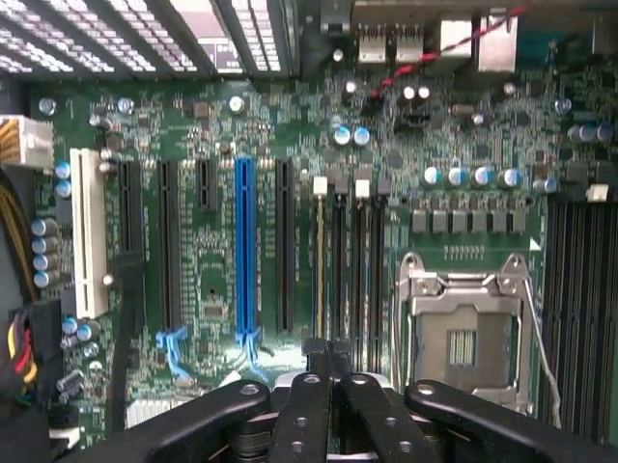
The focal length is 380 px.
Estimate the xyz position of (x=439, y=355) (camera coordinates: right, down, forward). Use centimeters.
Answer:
(7.1, 6.5, 20.5)

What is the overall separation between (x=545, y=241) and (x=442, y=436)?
150mm

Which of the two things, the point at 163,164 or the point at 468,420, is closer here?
the point at 468,420

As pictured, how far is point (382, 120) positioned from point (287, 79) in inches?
2.14

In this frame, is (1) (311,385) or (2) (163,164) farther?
(2) (163,164)

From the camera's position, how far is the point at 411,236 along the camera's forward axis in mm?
203

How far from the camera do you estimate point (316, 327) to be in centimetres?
20.5

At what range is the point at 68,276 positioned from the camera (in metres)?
0.21

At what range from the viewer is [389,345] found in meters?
0.21

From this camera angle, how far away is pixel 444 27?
0.555 feet

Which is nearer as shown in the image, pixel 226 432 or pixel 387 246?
pixel 226 432

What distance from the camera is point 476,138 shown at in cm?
19.9

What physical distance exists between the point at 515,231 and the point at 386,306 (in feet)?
0.25

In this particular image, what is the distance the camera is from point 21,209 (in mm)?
192

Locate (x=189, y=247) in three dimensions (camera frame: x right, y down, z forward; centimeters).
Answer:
(-6.4, 0.6, 20.5)

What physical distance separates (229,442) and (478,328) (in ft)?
0.51

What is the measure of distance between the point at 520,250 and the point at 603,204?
0.156ft

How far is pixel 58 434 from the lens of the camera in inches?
8.17

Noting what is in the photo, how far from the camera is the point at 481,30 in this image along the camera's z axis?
169 millimetres

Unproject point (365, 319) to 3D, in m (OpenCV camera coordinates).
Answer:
(0.031, 0.045, 0.204)

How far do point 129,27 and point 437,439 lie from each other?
0.17 m
